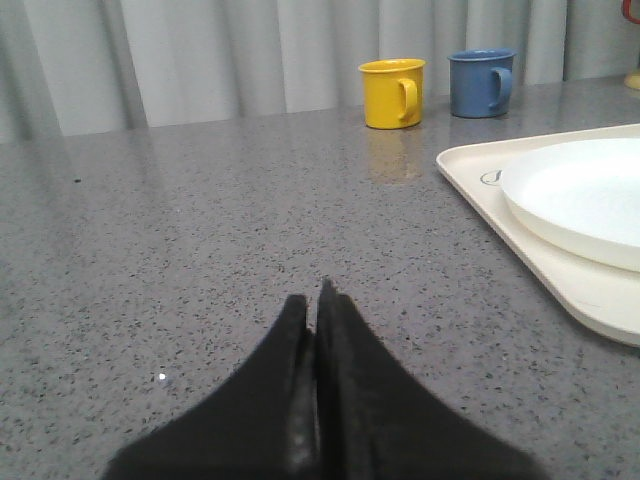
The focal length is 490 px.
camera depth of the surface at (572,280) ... 26.1 cm
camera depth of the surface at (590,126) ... 51.0 cm
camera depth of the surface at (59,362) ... 24.2 cm
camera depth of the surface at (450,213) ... 35.2 cm
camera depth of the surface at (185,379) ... 22.3 cm
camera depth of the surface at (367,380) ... 7.9 cm
